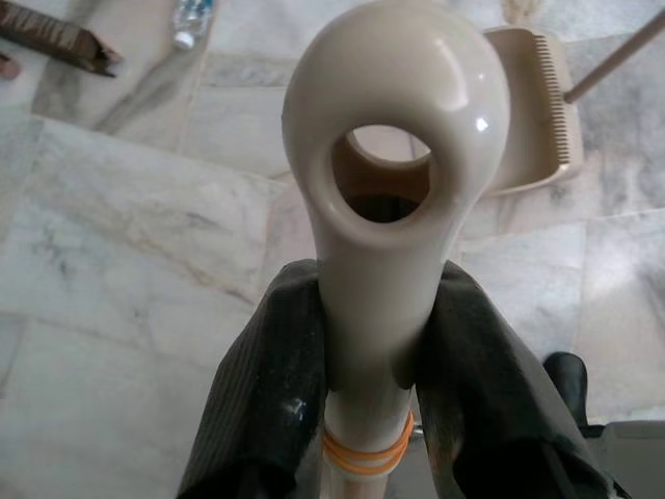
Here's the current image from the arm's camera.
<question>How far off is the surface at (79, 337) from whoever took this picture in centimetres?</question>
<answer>66.4 cm</answer>
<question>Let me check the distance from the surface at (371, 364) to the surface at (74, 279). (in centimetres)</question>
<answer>73.6 cm</answer>
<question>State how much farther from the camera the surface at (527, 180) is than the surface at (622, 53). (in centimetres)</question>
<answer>17.3 cm</answer>
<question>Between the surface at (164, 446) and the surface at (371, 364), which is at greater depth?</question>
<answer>The surface at (164, 446)</answer>
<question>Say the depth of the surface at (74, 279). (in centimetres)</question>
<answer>67.3 cm</answer>
